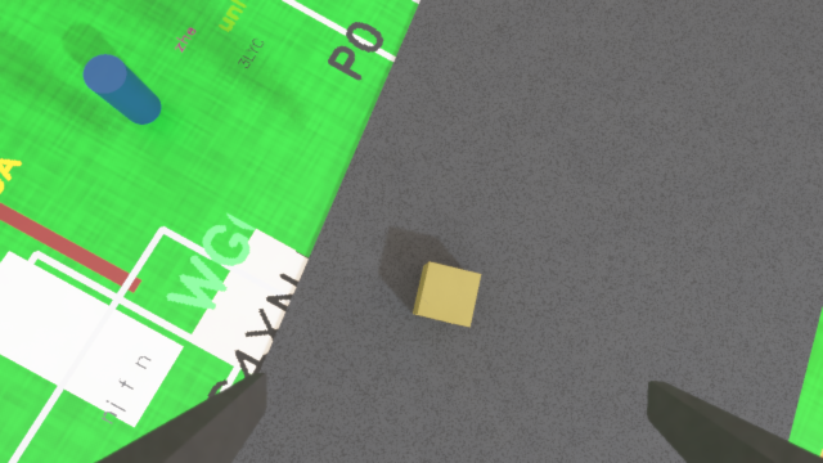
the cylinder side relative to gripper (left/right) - left
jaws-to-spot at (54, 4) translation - left 0.221 m, up 0.166 m, forward 0.161 m
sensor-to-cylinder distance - 0.252 m
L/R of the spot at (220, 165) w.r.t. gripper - left
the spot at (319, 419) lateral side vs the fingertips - left
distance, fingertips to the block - 0.123 m
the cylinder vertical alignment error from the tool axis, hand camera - up 0.107 m
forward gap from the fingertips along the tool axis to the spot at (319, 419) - 0.130 m
